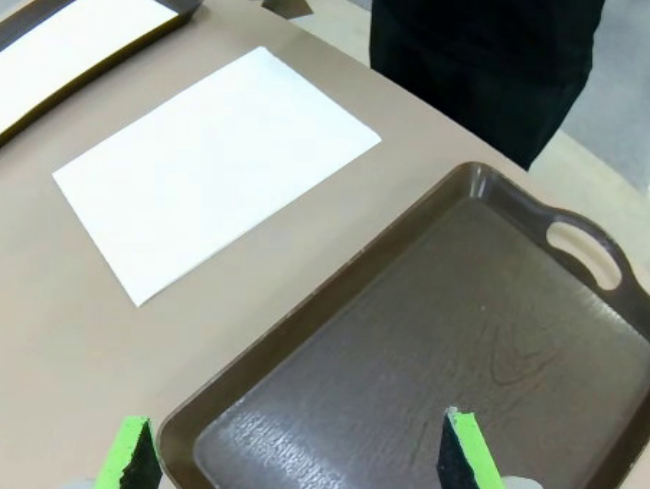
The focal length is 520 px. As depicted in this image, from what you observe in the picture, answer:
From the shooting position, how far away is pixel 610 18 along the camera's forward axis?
215.4cm

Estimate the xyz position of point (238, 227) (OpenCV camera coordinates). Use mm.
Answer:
(-81, -16, 483)

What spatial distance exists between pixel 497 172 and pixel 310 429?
289 mm

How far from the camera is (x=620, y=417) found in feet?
1.21

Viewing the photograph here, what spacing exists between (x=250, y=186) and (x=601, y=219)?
1434 millimetres

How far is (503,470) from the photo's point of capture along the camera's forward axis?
35.4 centimetres

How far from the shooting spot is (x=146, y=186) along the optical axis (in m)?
0.52

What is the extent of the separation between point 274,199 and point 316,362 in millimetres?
169

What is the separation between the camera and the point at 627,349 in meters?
0.40

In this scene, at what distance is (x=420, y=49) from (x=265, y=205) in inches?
15.45

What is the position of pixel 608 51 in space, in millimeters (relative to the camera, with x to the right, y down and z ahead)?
(1302, -890, 2022)

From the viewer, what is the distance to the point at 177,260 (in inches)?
18.40

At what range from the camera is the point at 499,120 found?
74.3cm

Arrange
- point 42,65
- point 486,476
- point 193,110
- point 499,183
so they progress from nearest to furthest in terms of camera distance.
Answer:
point 486,476 → point 499,183 → point 193,110 → point 42,65

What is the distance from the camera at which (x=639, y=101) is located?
1.86 m

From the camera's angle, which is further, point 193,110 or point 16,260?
point 193,110

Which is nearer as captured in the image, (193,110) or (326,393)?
(326,393)

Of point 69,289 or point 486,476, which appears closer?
point 486,476

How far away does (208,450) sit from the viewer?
37.3 cm

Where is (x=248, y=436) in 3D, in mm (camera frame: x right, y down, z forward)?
(-58, 147, 379)

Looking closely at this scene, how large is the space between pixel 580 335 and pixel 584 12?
40.9 centimetres

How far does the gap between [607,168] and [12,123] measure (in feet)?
5.89

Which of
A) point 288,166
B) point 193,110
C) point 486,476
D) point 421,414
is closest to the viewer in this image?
point 486,476
